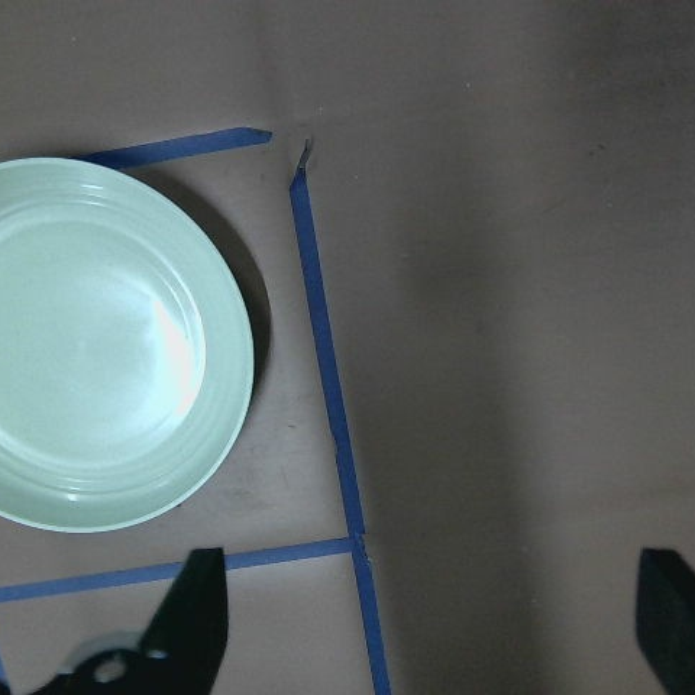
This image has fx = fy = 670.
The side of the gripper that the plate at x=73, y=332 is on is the left.
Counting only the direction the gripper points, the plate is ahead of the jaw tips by 21 cm.
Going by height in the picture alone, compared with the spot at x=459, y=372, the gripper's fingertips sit lower.
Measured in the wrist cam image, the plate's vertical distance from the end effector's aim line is 4 cm up.
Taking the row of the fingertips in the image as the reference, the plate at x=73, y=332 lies above it.
